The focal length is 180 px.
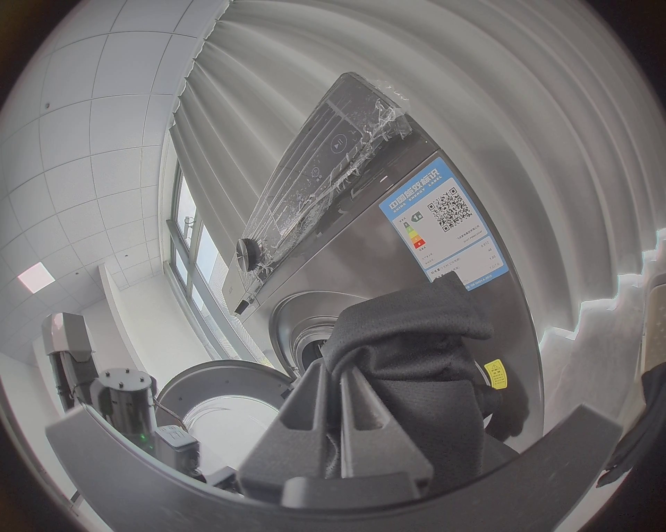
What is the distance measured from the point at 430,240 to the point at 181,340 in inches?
165.42

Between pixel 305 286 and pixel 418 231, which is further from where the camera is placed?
pixel 305 286

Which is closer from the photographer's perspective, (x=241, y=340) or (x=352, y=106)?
(x=352, y=106)

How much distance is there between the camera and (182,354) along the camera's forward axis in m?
2.55

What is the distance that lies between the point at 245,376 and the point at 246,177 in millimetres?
881

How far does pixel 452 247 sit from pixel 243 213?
1.00 meters

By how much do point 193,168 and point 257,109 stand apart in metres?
0.75

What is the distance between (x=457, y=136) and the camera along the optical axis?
0.41 metres

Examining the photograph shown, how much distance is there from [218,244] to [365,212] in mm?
1268

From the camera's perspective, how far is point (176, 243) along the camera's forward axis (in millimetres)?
2230

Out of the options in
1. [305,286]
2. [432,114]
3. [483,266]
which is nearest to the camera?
[483,266]

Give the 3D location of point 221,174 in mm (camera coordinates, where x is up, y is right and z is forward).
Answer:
(547, -669, 903)

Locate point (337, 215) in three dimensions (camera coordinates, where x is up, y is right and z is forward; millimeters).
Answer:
(51, 4, 181)

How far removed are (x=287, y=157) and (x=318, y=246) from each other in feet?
0.38

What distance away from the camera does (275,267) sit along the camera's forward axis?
0.879 feet

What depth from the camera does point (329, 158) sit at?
15.5 cm

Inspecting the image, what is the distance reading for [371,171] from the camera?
145 mm

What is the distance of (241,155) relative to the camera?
0.80m

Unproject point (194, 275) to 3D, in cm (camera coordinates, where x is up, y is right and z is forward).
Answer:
(-14.4, -210.4, 231.6)

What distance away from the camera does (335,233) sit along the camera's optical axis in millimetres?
191

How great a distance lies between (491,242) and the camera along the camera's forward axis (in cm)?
11.5

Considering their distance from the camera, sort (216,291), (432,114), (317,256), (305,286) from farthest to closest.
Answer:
(216,291), (432,114), (305,286), (317,256)

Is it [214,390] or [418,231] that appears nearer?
[418,231]
